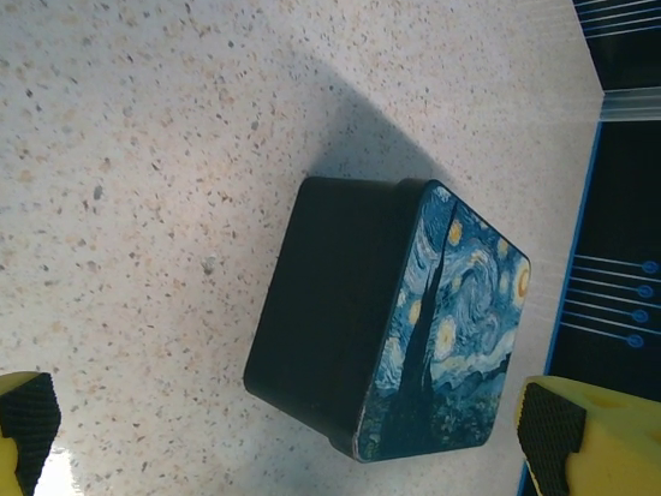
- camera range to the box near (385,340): 19.8 cm
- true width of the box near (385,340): 12.3 cm
